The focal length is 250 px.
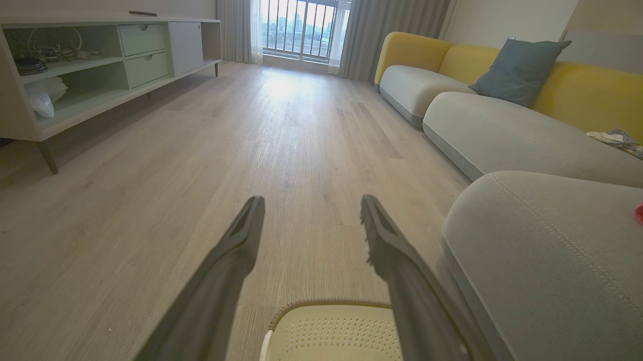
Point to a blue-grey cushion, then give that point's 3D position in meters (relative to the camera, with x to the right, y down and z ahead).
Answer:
(517, 70), at (1.234, -0.640, 1.480)

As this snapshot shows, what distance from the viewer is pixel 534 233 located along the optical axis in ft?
1.459

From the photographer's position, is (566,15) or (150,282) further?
(566,15)

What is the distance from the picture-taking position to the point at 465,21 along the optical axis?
273.4cm

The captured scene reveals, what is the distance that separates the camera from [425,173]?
127.4 centimetres

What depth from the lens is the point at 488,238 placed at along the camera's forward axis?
537mm

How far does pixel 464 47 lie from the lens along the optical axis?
7.291ft

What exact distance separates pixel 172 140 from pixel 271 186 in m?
0.587

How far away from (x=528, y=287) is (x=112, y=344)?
2.613 feet

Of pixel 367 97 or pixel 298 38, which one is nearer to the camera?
pixel 367 97

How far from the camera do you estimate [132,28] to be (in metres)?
1.087

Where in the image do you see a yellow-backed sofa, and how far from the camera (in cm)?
(503, 130), 104.8 cm

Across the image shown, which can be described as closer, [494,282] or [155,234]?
[494,282]

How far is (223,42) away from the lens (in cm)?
297.4

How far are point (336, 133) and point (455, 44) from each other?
6.089 feet

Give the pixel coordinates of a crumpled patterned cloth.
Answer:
(615,139)

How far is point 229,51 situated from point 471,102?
2814 mm

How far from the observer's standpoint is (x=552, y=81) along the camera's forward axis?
1338 millimetres

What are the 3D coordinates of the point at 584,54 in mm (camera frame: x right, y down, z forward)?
(1560, -700, 1345)

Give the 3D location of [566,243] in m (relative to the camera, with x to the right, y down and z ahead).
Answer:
(0.418, 0.119, 0.396)
